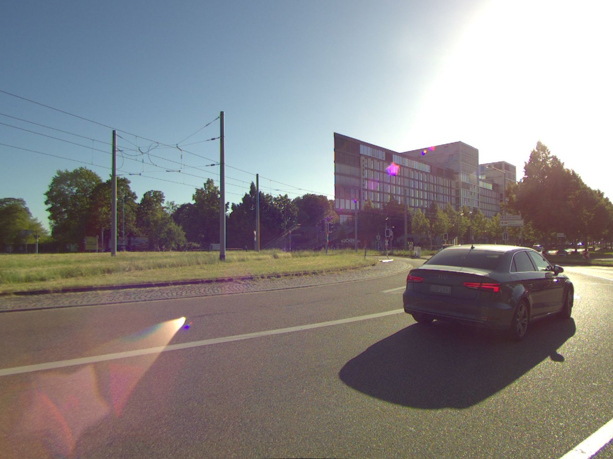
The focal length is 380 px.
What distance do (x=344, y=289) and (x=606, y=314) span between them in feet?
18.3

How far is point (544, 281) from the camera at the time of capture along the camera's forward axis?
20.9ft

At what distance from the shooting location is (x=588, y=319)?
6790 millimetres

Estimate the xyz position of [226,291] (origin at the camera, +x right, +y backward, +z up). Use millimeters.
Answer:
(-2063, -9630, -1525)

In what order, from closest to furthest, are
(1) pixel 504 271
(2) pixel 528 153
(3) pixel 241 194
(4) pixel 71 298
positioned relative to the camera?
(1) pixel 504 271
(4) pixel 71 298
(2) pixel 528 153
(3) pixel 241 194

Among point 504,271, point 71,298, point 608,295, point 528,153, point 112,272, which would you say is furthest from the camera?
point 528,153

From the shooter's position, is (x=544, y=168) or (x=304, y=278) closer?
(x=304, y=278)

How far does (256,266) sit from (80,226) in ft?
252

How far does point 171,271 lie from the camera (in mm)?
12545

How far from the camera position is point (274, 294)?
9174mm

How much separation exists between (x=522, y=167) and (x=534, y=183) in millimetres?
2869

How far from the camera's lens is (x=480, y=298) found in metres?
5.10

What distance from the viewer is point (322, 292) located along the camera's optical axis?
382 inches

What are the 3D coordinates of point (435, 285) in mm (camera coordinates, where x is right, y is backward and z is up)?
(1869, -5462, -780)

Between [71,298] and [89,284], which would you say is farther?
[89,284]

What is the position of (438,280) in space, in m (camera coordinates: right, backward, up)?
(1.91, -5.45, -0.71)

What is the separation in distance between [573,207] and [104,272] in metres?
52.6

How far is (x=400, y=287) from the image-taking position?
584cm

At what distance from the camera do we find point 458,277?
5191 millimetres

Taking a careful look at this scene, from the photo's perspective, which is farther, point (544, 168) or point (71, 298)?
point (544, 168)

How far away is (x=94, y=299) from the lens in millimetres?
8357

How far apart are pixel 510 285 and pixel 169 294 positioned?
736 cm

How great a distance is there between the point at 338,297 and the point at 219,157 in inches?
623
